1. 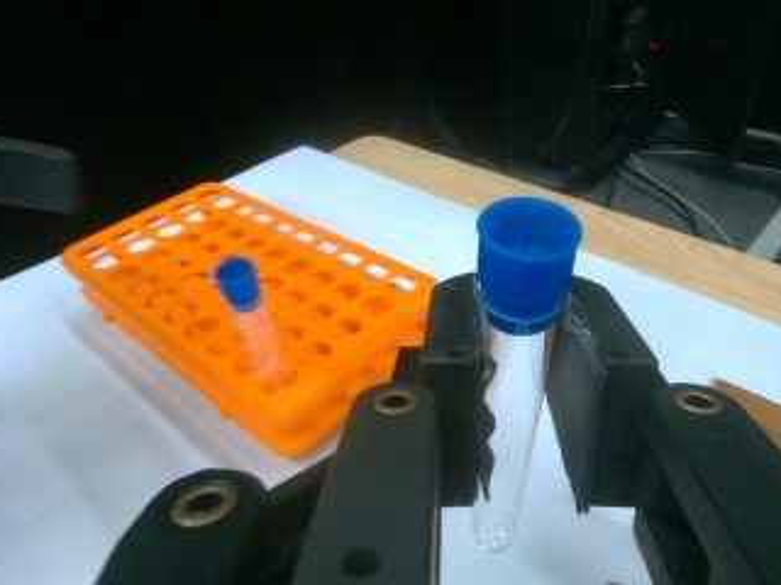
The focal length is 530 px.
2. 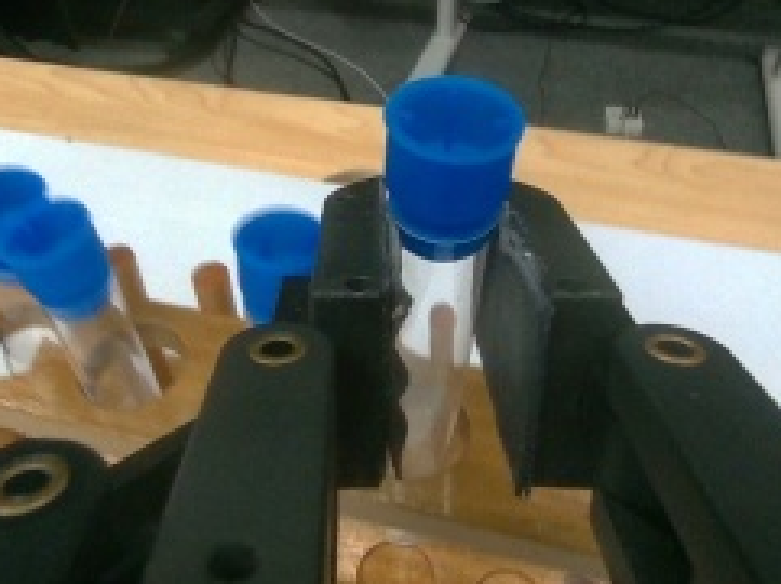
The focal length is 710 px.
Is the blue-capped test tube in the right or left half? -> left
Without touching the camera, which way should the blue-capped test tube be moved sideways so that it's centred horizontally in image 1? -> right
